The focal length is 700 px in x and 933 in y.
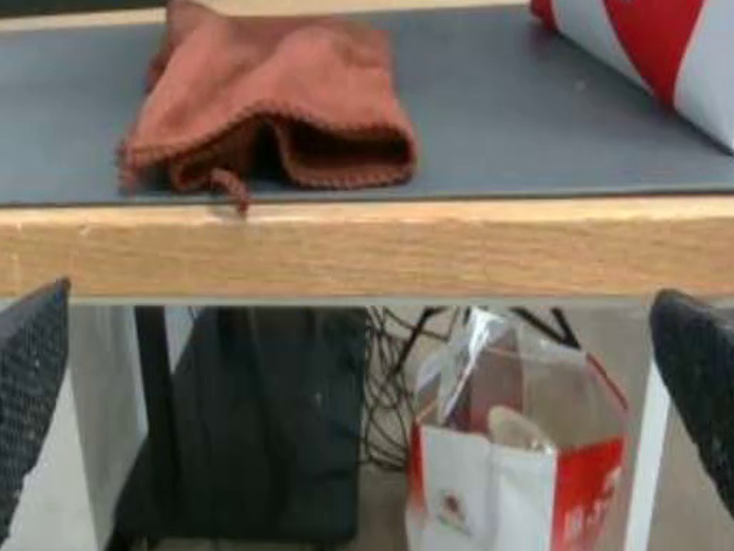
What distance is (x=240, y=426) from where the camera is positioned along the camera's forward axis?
4.494 ft

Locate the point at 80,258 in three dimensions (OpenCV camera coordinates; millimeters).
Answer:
(-101, -4, 236)

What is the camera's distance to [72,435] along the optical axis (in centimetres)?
105.3

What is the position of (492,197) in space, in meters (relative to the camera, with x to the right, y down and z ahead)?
(0.041, -0.020, 0.239)

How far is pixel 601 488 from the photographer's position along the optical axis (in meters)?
0.985

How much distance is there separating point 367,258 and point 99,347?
1.015 meters

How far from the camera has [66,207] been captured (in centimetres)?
24.0

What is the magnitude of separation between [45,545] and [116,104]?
959mm

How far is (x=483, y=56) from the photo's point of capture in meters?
0.422

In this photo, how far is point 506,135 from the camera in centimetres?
29.1

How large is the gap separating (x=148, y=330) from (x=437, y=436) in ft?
1.758

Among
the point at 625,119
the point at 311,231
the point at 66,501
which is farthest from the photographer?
the point at 66,501

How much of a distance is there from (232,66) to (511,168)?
0.397 feet

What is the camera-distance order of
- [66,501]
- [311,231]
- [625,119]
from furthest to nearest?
[66,501] > [625,119] > [311,231]

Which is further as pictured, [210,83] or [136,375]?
[136,375]

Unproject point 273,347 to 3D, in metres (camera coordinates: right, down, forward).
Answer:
(-0.218, 0.125, 1.587)

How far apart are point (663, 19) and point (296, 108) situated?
166mm

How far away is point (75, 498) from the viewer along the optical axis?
1089 millimetres

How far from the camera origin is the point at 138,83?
1.286 ft

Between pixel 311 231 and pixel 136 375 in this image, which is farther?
pixel 136 375

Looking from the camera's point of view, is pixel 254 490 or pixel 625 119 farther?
pixel 254 490

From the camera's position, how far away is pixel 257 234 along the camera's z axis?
232mm

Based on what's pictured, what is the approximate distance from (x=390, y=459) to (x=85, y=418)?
0.568 meters
